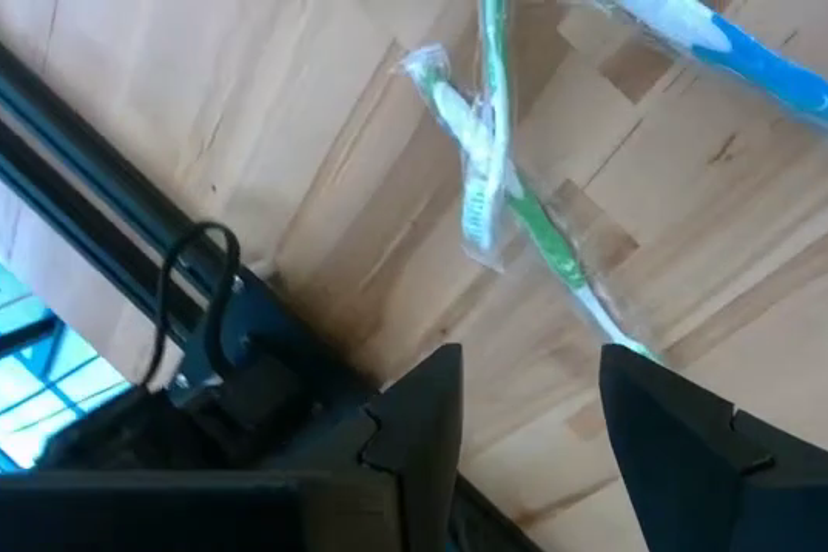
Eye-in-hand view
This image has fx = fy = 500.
gripper cam: up or down to line up with the toothbrush handle at (810, 94)?
up
Distance the end effector must still advance to draw level with the toothbrush handle at (810, 94) (cm)? Leave out the unit.
8.7
Give the horizontal offset in the image from the fingertips to the toothbrush handle at (810, 94). (Unit: cm) Leave out the unit. Use signs: + is right.
10.2
